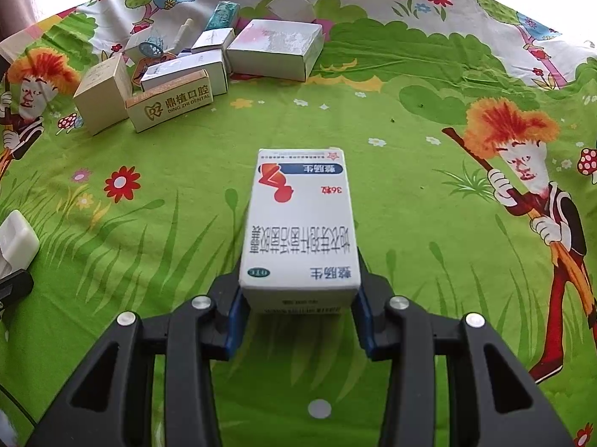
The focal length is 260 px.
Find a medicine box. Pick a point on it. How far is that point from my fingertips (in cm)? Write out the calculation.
Where the fingertips would meet: pixel (303, 257), depth ≈ 12.9 cm
Medicine box: pixel (300, 219), depth ≈ 9.7 cm
Ahead = object depth - fingertip depth = 9.7 - 12.9 = -3.2 cm
Right of the fingertips ≈ -0.1 cm
Down from the fingertips ≈ -2.4 cm
Straight-line distance = sqrt(ahead^2 + right^2 + down^2) = sqrt((-3.2)^2 + (-0.1)^2 + (-2.4)^2) = 4.0 cm
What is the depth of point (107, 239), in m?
0.131
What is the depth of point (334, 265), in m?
0.085
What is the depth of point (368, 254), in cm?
12.9
